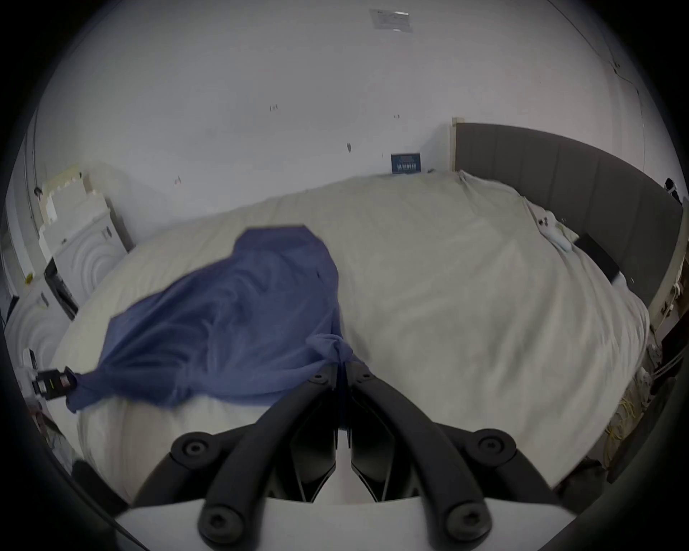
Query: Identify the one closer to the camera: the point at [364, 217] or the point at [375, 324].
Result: The point at [375, 324]
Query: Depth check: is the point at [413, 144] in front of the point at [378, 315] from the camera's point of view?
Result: No
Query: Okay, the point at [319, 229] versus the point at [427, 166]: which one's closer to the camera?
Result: The point at [319, 229]
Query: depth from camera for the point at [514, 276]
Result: About 0.291 m
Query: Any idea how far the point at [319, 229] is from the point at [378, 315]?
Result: About 0.314 m
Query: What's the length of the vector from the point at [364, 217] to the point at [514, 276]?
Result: About 0.386 m
